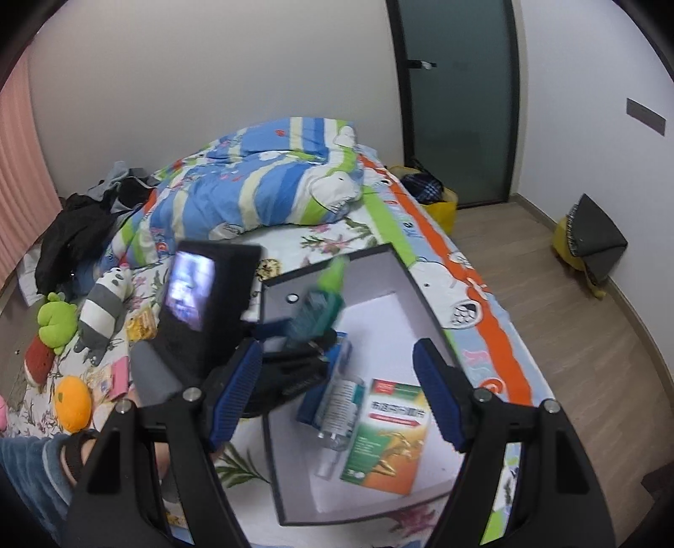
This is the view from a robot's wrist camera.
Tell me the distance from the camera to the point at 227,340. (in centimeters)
12.9
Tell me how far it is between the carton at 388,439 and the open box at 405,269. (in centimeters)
21.6
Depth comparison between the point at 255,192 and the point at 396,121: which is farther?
point at 396,121
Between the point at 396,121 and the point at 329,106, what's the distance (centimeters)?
35.8
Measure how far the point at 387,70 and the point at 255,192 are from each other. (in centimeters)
97.9
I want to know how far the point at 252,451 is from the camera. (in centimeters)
28.5
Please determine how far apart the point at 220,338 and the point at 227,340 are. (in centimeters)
0.5
